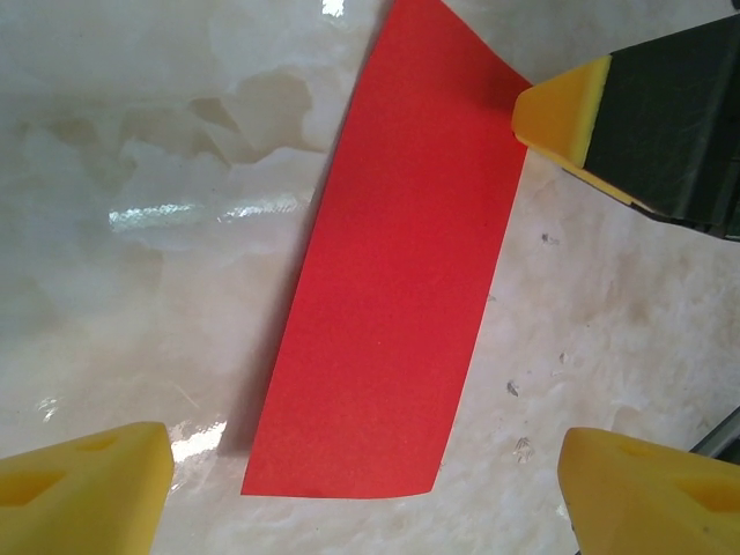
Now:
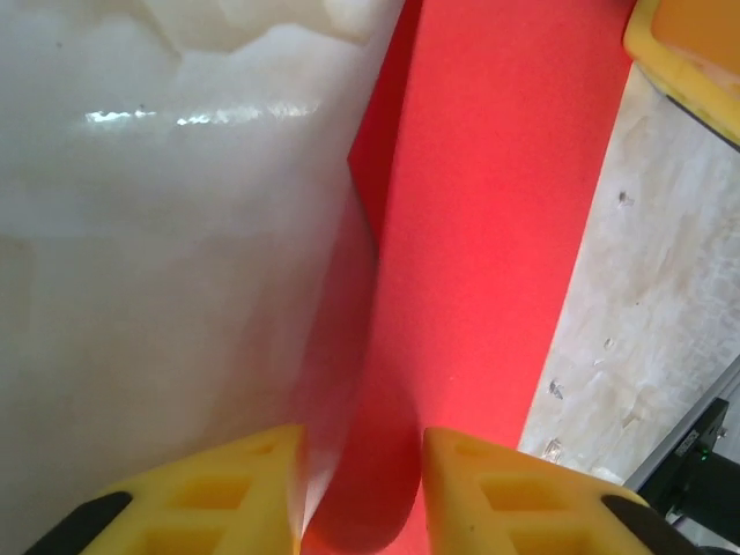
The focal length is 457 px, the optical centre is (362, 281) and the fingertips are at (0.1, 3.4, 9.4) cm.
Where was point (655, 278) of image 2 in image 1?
[602, 305]
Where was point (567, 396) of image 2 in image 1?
[528, 398]
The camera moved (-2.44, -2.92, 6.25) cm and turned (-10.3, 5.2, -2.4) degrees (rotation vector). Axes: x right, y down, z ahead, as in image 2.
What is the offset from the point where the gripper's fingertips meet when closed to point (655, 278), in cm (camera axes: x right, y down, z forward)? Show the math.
Same point in image 1: (602, 305)
Lens distortion: small
Corrected for the turn = (602, 305) rotated by (10.3, -5.2, 2.4) degrees = (553, 232)
Shift in x = 553 - 655 = -102 px
Pixels from centre = 553 - 362 = 191 px
Depth = (focal length · move right - pixels from centre · move ahead) / shift = (457 · (-2.44) - 191 · 6.25) / (-102) = (-1115.08 - 1193.75) / (-102) = -2308.83 / (-102) = 22.6 cm
Right of the camera ≈ 14.7 cm
Down from the camera ≈ -0.2 cm
Offset = (right, down, depth) - fingertips = (14.7, -0.2, 22.6) - (0.1, 3.4, 9.4) = (14.6, -3.6, 13.2) cm
Between the fingers? no
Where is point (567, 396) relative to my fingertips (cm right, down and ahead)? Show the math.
Same point in image 1: (528, 398)
Lens distortion: small
Corrected for the turn = (528, 398) rotated by (10.3, -5.2, 2.4) degrees = (475, 317)
Shift in x = 475 - 567 = -92 px
Pixels from centre = 475 - 362 = 113 px
Depth = (focal length · move right - pixels from centre · move ahead) / shift = (457 · (-2.44) - 113 · 6.25) / (-92) = (-1115.08 - 706.25) / (-92) = -1821.33 / (-92) = 19.8 cm
Right of the camera = (x - centre x) · depth / focal length = (567 - 362) · 19.8 / 457 = 8.9 cm
Down from the camera = (y - centre y) · depth / focal length = (396 - 281) · 19.8 / 457 = 5.0 cm
Offset = (right, down, depth) - fingertips = (8.9, 5.0, 19.8) - (0.1, 3.4, 9.4) = (8.8, 1.6, 10.4) cm
Between the fingers? no
